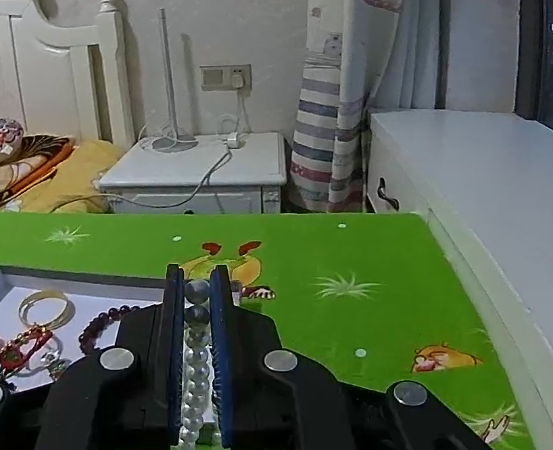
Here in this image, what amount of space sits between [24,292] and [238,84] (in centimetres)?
111.8

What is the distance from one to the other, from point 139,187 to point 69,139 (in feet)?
1.51

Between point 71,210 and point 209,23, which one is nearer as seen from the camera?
point 71,210

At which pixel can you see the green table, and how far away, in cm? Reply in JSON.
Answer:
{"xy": [358, 258], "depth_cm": 50.2}

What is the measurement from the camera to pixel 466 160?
0.62 m

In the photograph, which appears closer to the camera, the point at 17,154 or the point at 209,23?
the point at 17,154

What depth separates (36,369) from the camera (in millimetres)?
324

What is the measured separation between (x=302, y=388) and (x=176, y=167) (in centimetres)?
115.8

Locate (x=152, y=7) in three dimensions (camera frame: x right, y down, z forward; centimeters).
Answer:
(-39.9, -73.4, 123.0)

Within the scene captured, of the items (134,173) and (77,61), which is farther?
(77,61)

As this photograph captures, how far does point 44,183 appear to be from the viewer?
1.10 meters

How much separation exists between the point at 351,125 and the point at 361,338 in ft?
2.01

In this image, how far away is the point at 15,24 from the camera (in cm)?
117.8

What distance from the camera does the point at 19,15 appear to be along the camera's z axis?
1165 mm

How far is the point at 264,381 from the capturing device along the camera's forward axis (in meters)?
0.08

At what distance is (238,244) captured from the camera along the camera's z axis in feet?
1.74

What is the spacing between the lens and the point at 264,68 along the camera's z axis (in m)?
1.34

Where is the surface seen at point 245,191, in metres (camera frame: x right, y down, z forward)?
(-0.082, -0.090, 1.114)

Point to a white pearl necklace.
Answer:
[193, 413]
